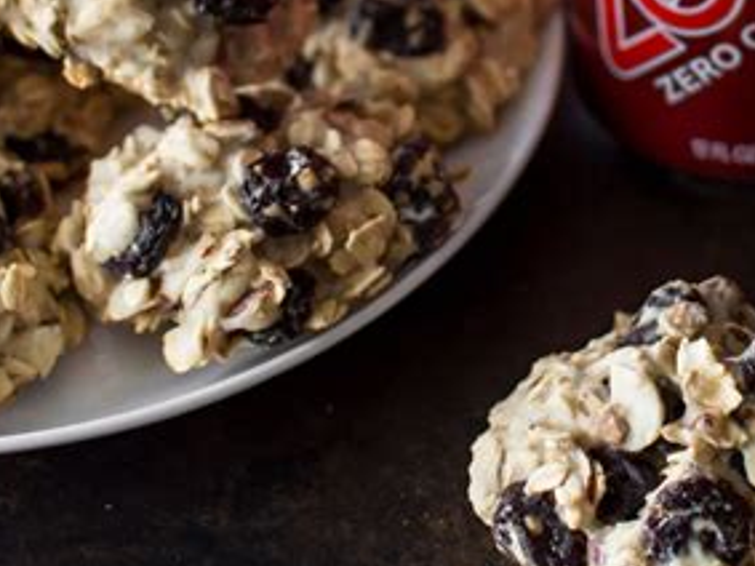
Between pixel (628,206) and the white chocolate chip at pixel (636,404), the object deeper in the scene is pixel (628,206).
From pixel (342,188) to the white chocolate chip at pixel (636,404) it is 0.059 m.
The actual distance between the oatmeal cookie at pixel (684,465) and the dried cherry piece at pixel (540,543) is close to 0.024 m.
Seen from the camera, the oatmeal cookie at pixel (684,465) lies at a depth of 0.442 m.
The picture puts the dried cherry piece at pixel (540,543) at a depth of 0.446 m.
From the look of it, pixel (342,188) is 0.474 m from the camera.
The picture puts pixel (478,343) at a depth of 0.503 m.
